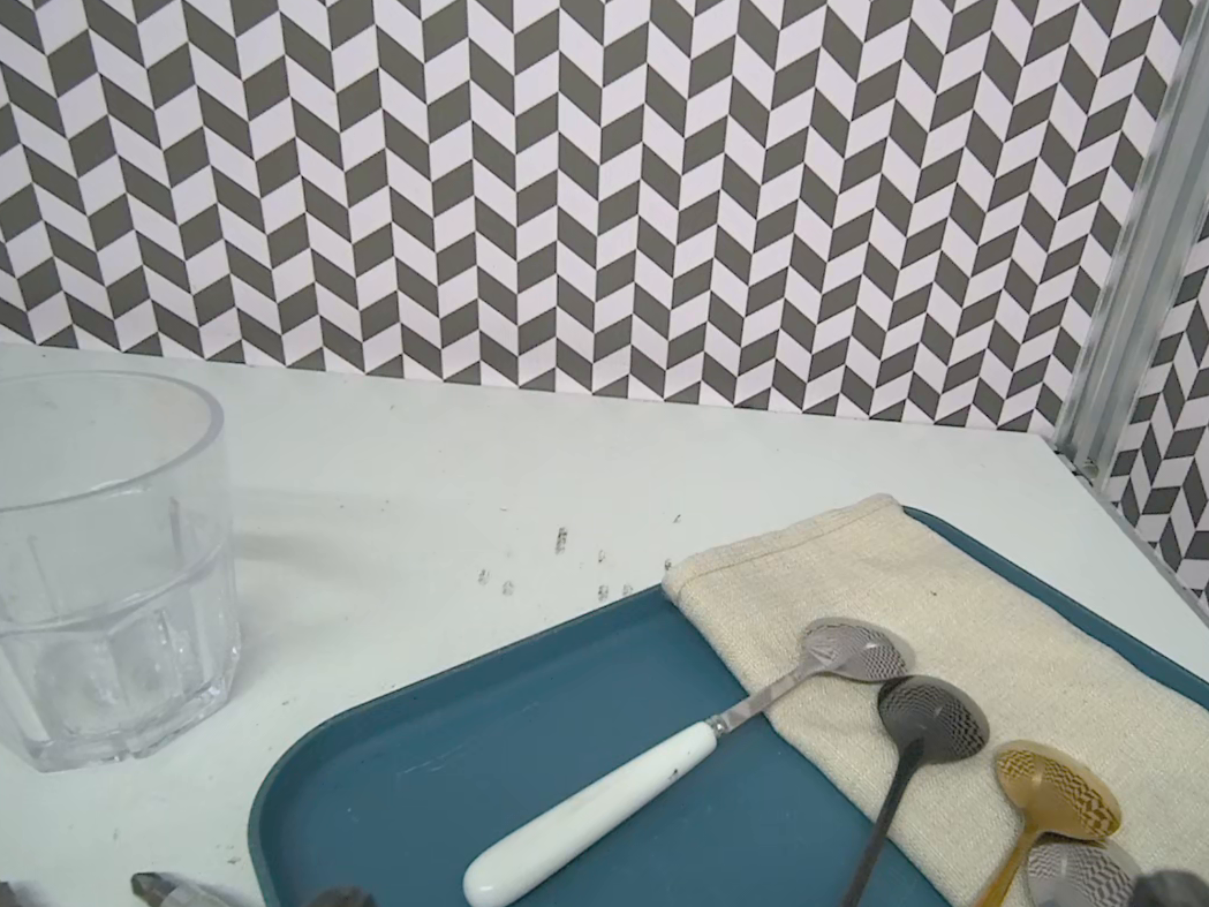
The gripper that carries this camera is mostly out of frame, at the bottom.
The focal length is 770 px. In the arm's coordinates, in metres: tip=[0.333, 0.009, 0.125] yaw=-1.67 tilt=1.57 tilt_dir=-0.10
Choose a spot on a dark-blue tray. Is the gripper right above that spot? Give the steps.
Dark-blue tray: pixel (379, 796)
Spot straight below the gripper: below the picture
Error right in the picture: about -0.085 m
Error up in the picture: about 0.103 m
Picture right, in the arm's axes = (cos(yaw), sin(yaw)) = (cos(-1.67), sin(-1.67)) = (-0.099, -0.995)
Picture up, in the arm's axes = (-sin(yaw), cos(yaw)) = (0.995, -0.099)
Move = error right * picture right + error up * picture up = -0.085 * (-0.099, -0.995) + 0.103 * (0.995, -0.099) = (0.111, 0.074) m
Target = tip + move = (0.333, 0.009) + (0.111, 0.074) = (0.444, 0.083) m
Distance to move = sqrt(0.111^2 + 0.074^2) = 0.133 m
Lined up (within 0.02 m)? 0.133 >= 0.02, so no
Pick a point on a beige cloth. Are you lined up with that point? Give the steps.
Beige cloth: pixel (1157, 734)
Spot straight below the gripper: below the picture
Error right in the picture: about 0.185 m
Error up in the picture: about 0.154 m
Picture right, in the arm's axes = (cos(yaw), sin(yaw)) = (cos(-1.67), sin(-1.67)) = (-0.099, -0.995)
Picture up, in the arm's axes = (-sin(yaw), cos(yaw)) = (0.995, -0.099)
Move = error right * picture right + error up * picture up = 0.185 * (-0.099, -0.995) + 0.154 * (0.995, -0.099) = (0.135, -0.199) m
Target = tip + move = (0.333, 0.009) + (0.135, -0.199) = (0.468, -0.190) m
Distance to move = sqrt(0.135^2 + (-0.199)^2) = 0.240 m
Lined up (within 0.02 m)? 0.240 >= 0.02, so no
